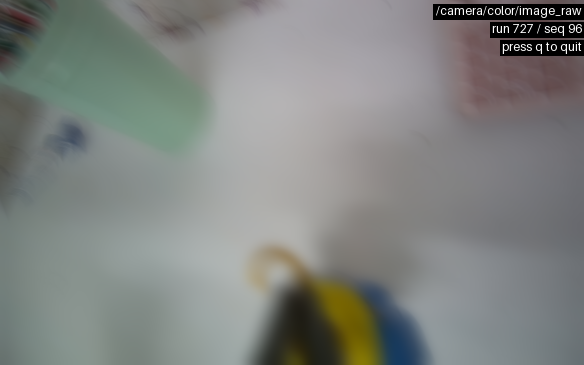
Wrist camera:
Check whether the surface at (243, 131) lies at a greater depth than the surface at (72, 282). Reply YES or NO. NO.
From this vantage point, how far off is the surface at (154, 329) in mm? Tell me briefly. Around 235 millimetres.
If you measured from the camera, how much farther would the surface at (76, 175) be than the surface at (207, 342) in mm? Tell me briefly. Depth difference is 158 millimetres.
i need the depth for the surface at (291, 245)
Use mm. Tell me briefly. 201 millimetres or so.
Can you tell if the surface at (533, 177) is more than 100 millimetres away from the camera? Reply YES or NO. YES.
